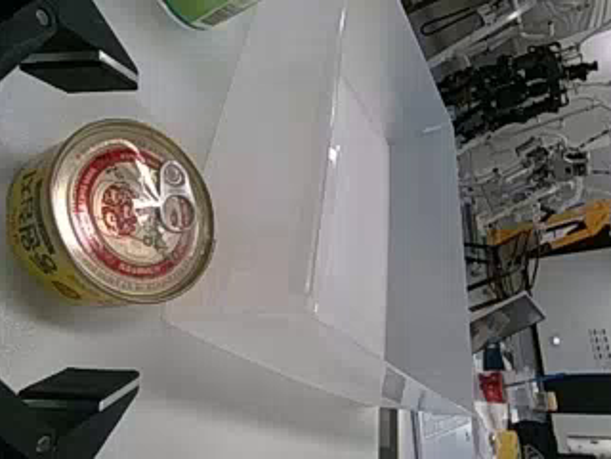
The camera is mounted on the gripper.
Input: how far apart point (340, 157) and the gold-lidded can @ (136, 215)
Use centimeters. No need to be exact.
Output: around 27cm
Input: Is it the bin @ (275, 173) or the gold-lidded can @ (136, 215) that's farther from the camera?
Output: the bin
Input: Compare point (245, 192) with point (260, 362): which one is closer to the camera?
Output: point (245, 192)
Input: What's the distance from my viewpoint to point (222, 371)? Use centimeters. No need to be exact.
Output: around 23cm
